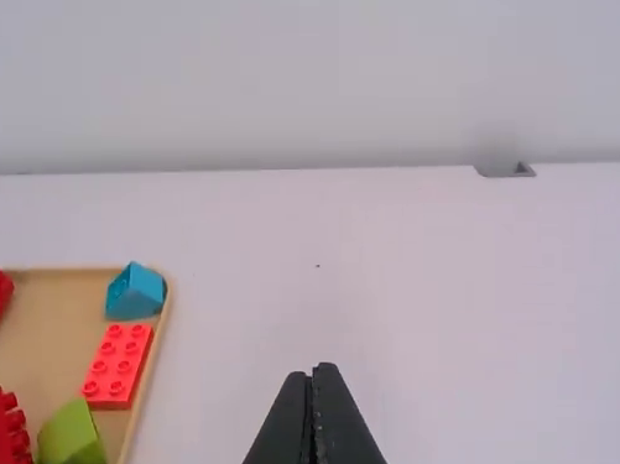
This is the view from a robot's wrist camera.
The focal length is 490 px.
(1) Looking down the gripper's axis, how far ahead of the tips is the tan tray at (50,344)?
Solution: 19.6 centimeters
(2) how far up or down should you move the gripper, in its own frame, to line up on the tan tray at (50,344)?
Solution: 15.7 centimeters down
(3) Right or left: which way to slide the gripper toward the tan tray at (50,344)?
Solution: Left
